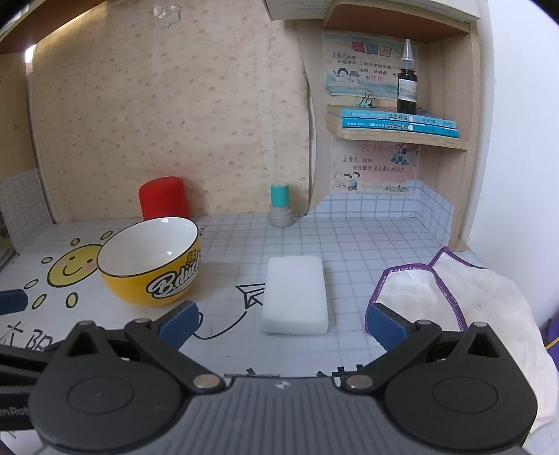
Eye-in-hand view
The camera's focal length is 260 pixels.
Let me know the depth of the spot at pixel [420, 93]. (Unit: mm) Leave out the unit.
301

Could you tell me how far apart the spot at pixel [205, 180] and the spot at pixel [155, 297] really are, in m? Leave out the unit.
0.252

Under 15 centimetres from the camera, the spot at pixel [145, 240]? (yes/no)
no

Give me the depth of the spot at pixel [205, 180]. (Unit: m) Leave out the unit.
0.412

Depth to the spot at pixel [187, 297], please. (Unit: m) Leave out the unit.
0.265

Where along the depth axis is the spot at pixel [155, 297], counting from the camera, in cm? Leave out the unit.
21.3

